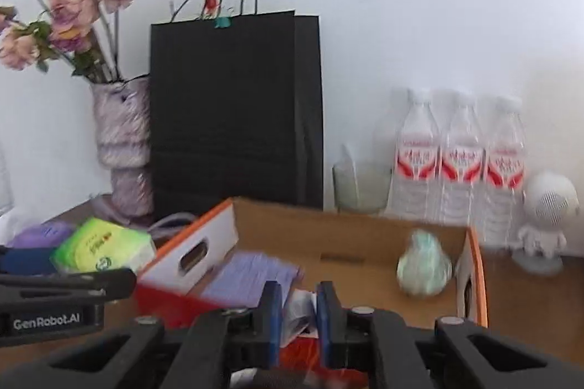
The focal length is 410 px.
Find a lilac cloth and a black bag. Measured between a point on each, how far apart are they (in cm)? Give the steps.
Lilac cloth: pixel (237, 285), depth ≈ 47.0 cm
Black bag: pixel (237, 121), depth ≈ 55.4 cm
Gap in the image plane ≈ 20.7 cm
Depth gap = 55.4 - 47.0 = 8.4 cm
Total distance = √(gap in the image plane² + depth gap²) = √(20.7² + 8.4²) = 22.3 cm
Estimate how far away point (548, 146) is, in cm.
51.3
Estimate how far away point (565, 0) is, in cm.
43.7
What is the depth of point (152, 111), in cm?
60.5
